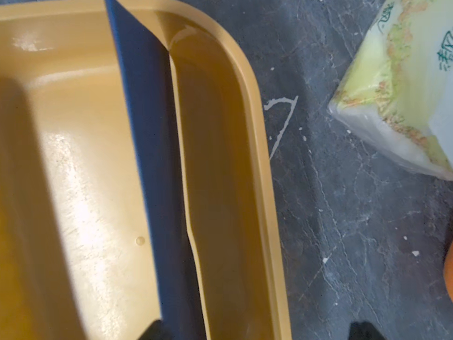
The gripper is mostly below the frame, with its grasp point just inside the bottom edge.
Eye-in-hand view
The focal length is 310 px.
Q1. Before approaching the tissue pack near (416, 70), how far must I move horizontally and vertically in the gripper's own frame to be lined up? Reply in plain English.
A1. To line the gripper up with the tissue pack near (416, 70) in its own frame, it should move 8.5 centimetres to the right and 4.9 centimetres up.

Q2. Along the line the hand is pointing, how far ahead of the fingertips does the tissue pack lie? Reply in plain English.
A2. The tissue pack lies ahead of the gripper tips, along the gripper axis, by 12.2 centimetres.

